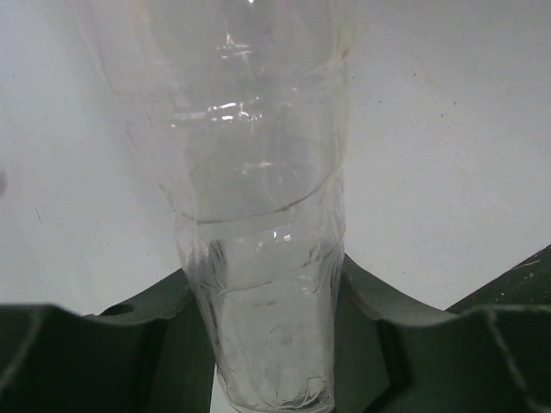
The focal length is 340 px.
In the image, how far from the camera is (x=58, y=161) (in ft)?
1.258

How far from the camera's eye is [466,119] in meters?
0.216

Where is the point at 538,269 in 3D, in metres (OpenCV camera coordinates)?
(0.155, 0.036, 0.198)

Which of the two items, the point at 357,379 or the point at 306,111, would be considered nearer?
the point at 357,379

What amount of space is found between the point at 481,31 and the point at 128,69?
12.65 inches

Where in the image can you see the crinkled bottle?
[259, 259]

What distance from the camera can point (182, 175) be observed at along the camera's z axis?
31.4 cm

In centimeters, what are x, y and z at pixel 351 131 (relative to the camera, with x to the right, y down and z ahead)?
(5.4, -5.7, 24.6)

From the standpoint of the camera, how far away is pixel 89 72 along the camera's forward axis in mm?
370

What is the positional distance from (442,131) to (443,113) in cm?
1.2

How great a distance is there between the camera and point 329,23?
260 millimetres

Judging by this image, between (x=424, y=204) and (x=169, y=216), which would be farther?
(x=169, y=216)

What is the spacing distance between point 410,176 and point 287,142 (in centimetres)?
10.0

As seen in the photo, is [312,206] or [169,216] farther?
[169,216]

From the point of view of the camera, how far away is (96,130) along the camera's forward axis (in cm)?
36.0

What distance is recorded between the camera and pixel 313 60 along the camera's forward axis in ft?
0.871

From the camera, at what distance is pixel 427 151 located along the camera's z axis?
225mm

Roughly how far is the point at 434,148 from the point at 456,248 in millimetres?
67
